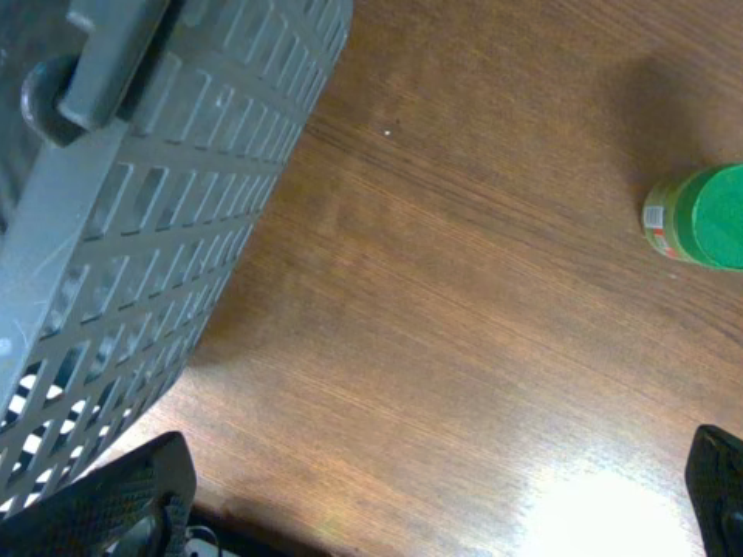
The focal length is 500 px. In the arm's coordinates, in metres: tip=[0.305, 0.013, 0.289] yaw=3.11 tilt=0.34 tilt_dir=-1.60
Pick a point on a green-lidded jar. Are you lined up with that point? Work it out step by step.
Green-lidded jar: pixel (723, 215)
Where the gripper would land: (443, 280)
Error right in the picture ≈ 0.169 m
Error up in the picture ≈ 0.051 m
Picture right, in the arm's axes = (cos(yaw), sin(yaw)) = (cos(3.11), sin(3.11)) = (-1.000, 0.032)
Picture up, in the arm's axes = (-sin(yaw), cos(yaw)) = (-0.032, -1.000)
Move = error right × picture right + error up × picture up = 0.169 × (-1.000, 0.032) + 0.051 × (-0.032, -1.000) = (-0.171, -0.046) m
Goal = tip + move = (0.305, 0.013) + (-0.171, -0.046) = (0.134, -0.033) m
Distance to move = √((-0.171)² + (-0.046)²) = 0.177 m
Lined up (within 0.02 m)? 0.177 ≥ 0.02, so no
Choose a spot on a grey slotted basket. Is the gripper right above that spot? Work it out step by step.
Grey slotted basket: pixel (141, 201)
Where the gripper would land: (443, 280)
Error right in the picture ≈ -0.111 m
Error up in the picture ≈ 0.051 m
Picture right, in the arm's axes = (cos(yaw), sin(yaw)) = (cos(3.11), sin(3.11)) = (-1.000, 0.032)
Picture up, in the arm's axes = (-sin(yaw), cos(yaw)) = (-0.032, -1.000)
Move = error right × picture right + error up × picture up = -0.111 × (-1.000, 0.032) + 0.051 × (-0.032, -1.000) = (0.109, -0.055) m
Goal = tip + move = (0.305, 0.013) + (0.109, -0.055) = (0.414, -0.042) m
Distance to move = √(0.109² + (-0.055)²) = 0.122 m
Lined up (within 0.02 m)? 0.122 ≥ 0.02, so no
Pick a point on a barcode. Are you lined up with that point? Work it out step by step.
Barcode: pixel (653, 211)
Where the gripper would land: (443, 280)
Error right in the picture ≈ 0.150 m
Error up in the picture ≈ 0.056 m
Picture right, in the arm's axes = (cos(yaw), sin(yaw)) = (cos(3.11), sin(3.11)) = (-1.000, 0.032)
Picture up, in the arm's axes = (-sin(yaw), cos(yaw)) = (-0.032, -1.000)
Move = error right × picture right + error up × picture up = 0.150 × (-1.000, 0.032) + 0.056 × (-0.032, -1.000) = (-0.152, -0.051) m
Goal = tip + move = (0.305, 0.013) + (-0.152, -0.051) = (0.153, -0.038) m
Distance to move = √((-0.152)² + (-0.051)²) = 0.160 m
Lined up (within 0.02 m)? 0.160 ≥ 0.02, so no
